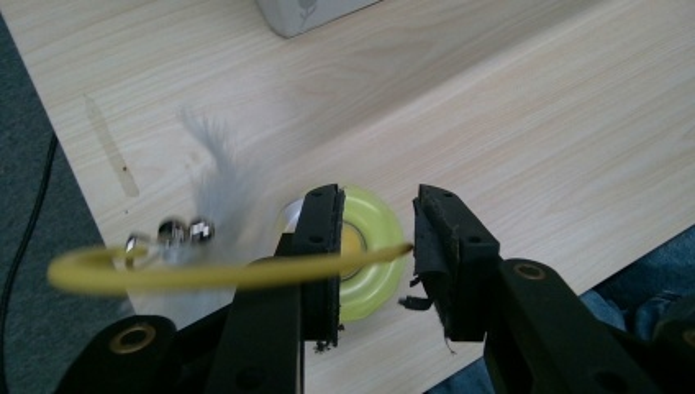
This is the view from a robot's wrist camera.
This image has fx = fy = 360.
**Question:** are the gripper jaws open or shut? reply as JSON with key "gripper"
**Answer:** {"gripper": "open"}

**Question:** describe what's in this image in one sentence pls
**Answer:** A black two-jaw gripper is over a pale wood-grain tabletop with a round yellow-green object, a fluffy grey-white feather, some shiny metallic bits and a blurry yellow strand close to the camera.

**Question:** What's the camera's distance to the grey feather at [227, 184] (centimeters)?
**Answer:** 27.3 centimeters.

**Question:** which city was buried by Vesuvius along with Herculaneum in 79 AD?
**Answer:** Pompeii

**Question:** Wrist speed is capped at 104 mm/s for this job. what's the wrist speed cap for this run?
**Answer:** 104 mm/s

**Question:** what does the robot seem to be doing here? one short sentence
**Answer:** It seems to be handling a cat-toy-like item with a feather and a yellow strand, though the exact goal isn't clear.

